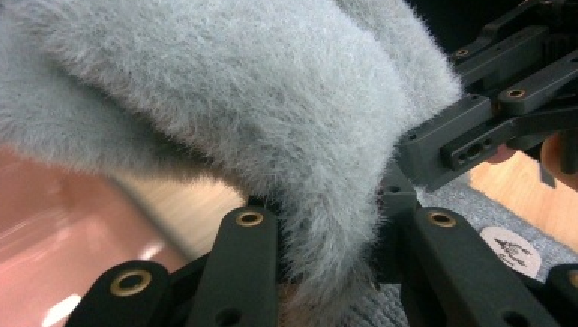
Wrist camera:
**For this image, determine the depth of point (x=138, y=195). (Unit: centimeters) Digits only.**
28.4

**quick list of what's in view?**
fuzzy item, black gripper parts, shiny pink object, knit-like fabric with round patch, wood surface, fingertips

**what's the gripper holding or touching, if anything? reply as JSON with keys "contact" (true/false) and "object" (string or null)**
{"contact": true, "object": "fluffy grey fabric item"}

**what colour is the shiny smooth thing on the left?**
pink

